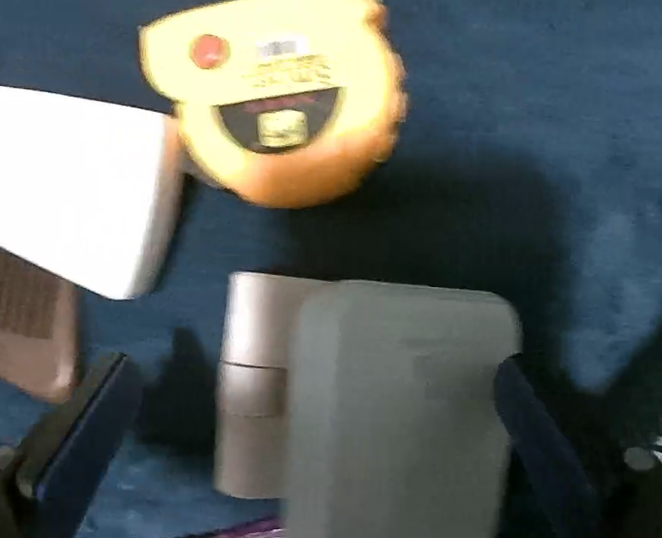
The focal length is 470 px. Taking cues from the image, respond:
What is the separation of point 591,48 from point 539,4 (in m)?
0.025

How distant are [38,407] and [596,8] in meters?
0.268

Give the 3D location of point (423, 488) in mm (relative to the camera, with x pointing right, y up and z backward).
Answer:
(25, -59, -112)

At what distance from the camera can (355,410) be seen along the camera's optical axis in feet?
0.355

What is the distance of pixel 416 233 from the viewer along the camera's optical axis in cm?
14.2

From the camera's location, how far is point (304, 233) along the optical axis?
14.6 cm

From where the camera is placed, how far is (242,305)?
0.128 metres

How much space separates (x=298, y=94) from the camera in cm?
12.4

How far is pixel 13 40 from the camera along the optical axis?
155mm

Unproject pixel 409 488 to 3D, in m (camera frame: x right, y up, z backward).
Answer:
(0.021, -0.058, -0.111)

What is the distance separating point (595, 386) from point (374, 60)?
12.6cm

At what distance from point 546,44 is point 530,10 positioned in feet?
0.049

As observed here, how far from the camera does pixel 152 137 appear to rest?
0.125 m

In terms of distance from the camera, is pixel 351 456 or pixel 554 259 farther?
pixel 554 259

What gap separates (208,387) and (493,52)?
150 millimetres

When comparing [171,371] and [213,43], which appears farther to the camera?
[171,371]

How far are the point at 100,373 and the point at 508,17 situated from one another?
17.1 centimetres

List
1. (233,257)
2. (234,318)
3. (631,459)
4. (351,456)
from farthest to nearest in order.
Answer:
(233,257) > (234,318) > (351,456) > (631,459)

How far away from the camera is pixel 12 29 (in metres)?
0.155

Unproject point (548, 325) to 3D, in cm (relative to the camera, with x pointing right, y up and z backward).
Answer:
(7.0, -1.9, -13.7)

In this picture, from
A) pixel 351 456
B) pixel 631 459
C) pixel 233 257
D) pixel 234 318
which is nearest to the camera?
pixel 631 459

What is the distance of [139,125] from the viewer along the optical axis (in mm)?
125
